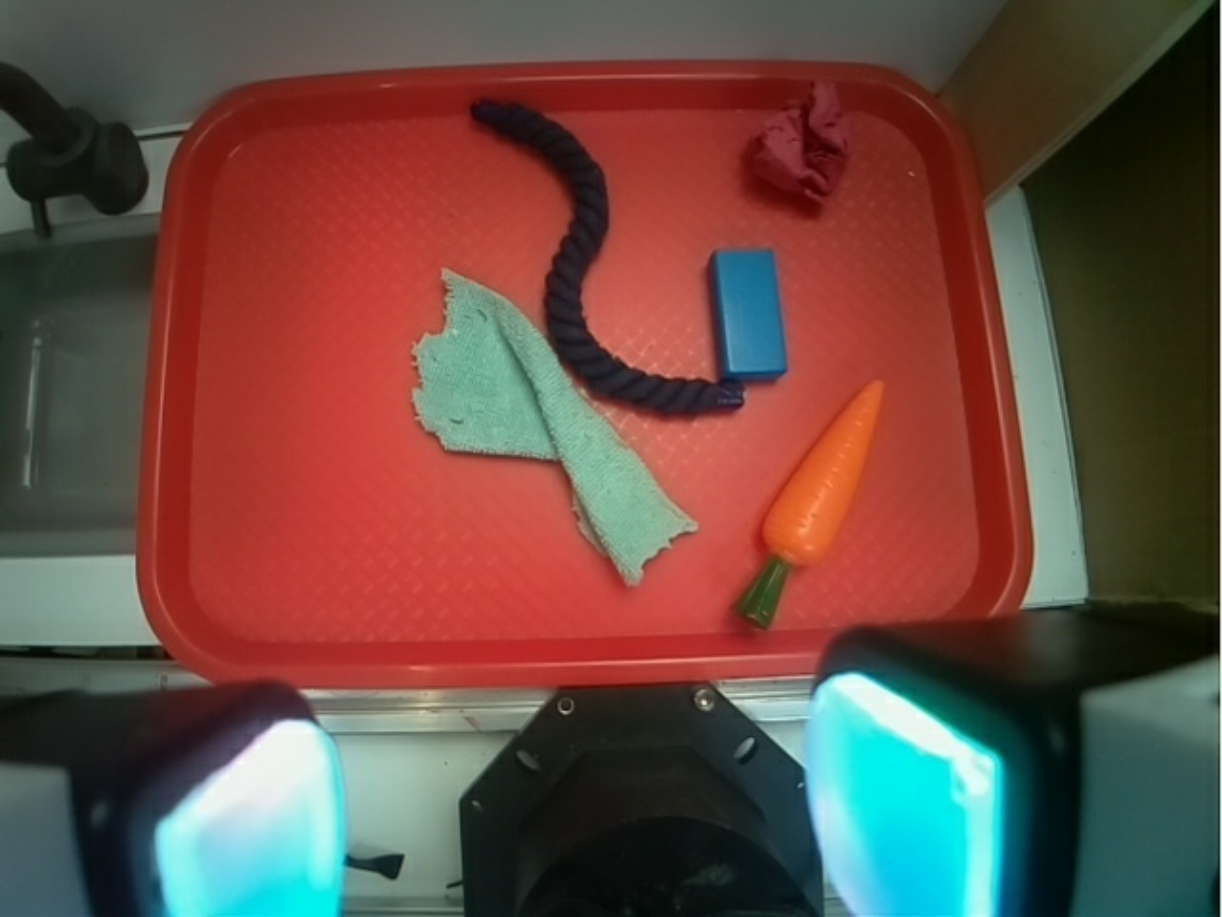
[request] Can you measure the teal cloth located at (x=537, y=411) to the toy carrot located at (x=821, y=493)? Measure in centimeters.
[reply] 13.5 centimeters
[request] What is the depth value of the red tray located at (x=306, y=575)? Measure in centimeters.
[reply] 28.6 centimeters
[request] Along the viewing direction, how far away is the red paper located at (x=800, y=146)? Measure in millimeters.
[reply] 285 millimeters
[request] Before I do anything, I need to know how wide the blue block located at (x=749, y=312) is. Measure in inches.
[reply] 1.2 inches
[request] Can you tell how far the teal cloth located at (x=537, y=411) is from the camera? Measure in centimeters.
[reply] 29.3 centimeters
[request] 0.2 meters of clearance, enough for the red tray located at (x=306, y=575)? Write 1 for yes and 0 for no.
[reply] 0
